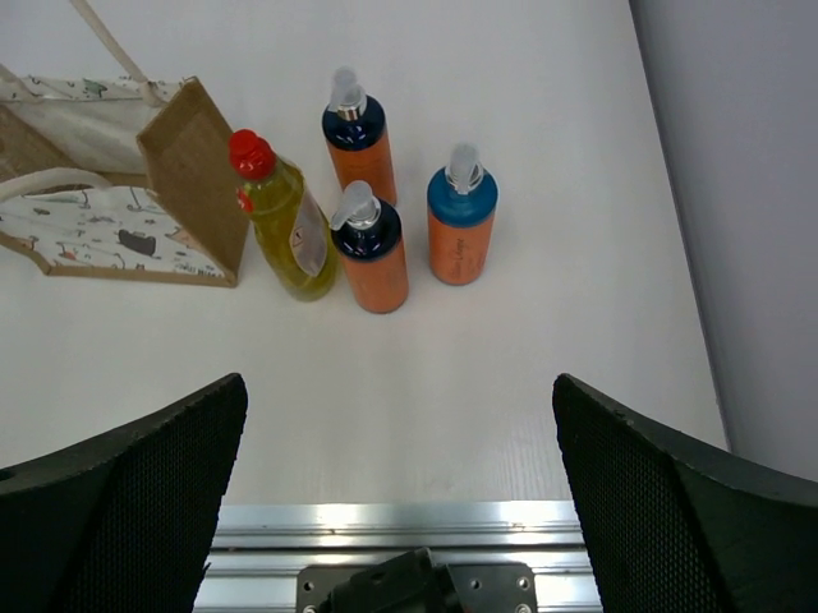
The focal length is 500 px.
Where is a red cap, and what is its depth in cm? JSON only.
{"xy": [251, 153], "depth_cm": 33.7}
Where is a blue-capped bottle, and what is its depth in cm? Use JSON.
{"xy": [462, 194], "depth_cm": 37.5}
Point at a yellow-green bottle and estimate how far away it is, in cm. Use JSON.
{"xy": [290, 226], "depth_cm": 40.0}
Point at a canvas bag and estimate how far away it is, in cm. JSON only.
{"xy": [151, 213], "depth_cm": 41.6}
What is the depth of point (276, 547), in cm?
43.9
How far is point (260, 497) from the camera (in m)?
0.456
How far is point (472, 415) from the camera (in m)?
0.471
